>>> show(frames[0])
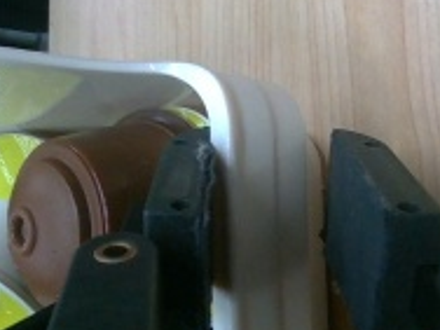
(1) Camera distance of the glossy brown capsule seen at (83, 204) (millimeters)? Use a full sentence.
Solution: From the lens, the glossy brown capsule seen at (83, 204) is about 93 mm away.
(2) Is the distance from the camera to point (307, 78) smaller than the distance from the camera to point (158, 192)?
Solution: nope
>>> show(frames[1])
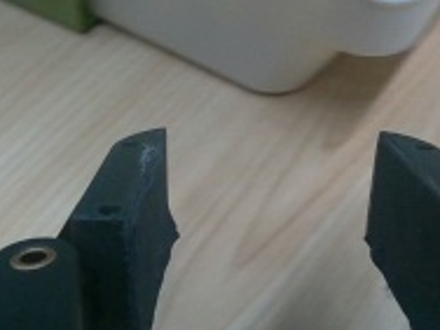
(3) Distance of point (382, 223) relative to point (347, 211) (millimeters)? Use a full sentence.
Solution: distance from point (347, 211) to point (382, 223) is roughly 53 mm
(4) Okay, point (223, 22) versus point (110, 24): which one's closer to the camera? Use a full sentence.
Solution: Between point (223, 22) and point (110, 24), the one more in the foreground is point (223, 22).
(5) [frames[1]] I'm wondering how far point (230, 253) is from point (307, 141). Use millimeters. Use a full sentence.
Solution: The estimated distance from point (230, 253) to point (307, 141) is 47 mm.
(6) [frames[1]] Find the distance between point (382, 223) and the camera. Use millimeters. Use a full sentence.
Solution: The photo places point (382, 223) at a depth of 100 mm.
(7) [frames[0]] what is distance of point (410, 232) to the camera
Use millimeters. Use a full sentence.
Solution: In camera coordinates, point (410, 232) has a depth of 70 mm.
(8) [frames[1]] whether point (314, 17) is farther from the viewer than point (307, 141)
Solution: nope
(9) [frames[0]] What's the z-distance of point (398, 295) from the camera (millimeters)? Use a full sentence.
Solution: Point (398, 295) is at a depth of 73 mm.
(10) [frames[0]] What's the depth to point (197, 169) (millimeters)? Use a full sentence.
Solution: Point (197, 169) is at a depth of 82 mm.
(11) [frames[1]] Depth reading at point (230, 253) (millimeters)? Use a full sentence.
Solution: From the lens, point (230, 253) is about 150 mm away.
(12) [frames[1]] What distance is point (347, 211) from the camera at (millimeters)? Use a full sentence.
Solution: The distance from the camera to point (347, 211) is 153 mm.
